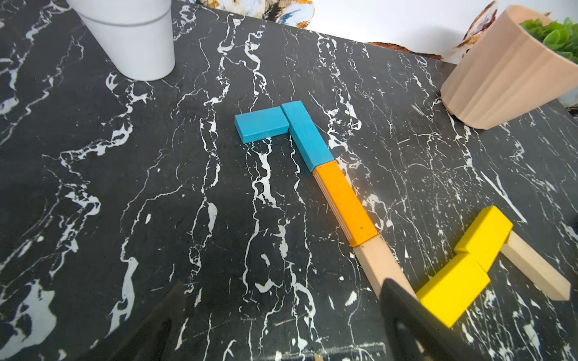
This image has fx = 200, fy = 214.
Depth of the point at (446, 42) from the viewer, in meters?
0.442 meters from the camera.
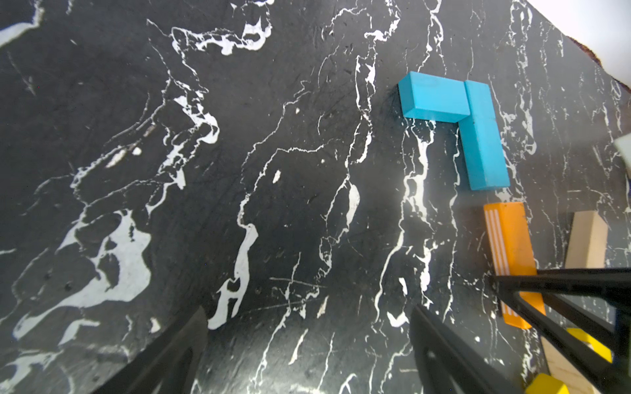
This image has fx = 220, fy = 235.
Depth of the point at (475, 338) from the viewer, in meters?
0.164 meters from the camera.
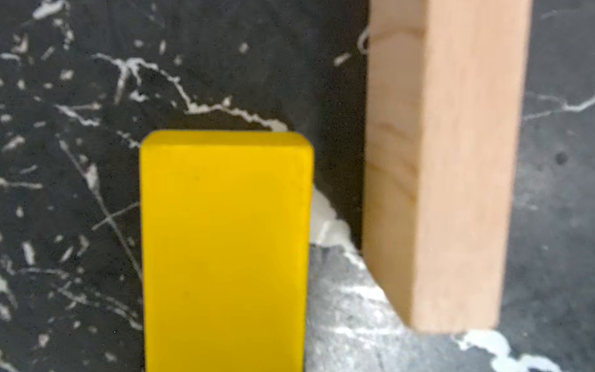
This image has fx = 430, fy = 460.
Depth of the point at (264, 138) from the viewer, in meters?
0.072 meters from the camera.
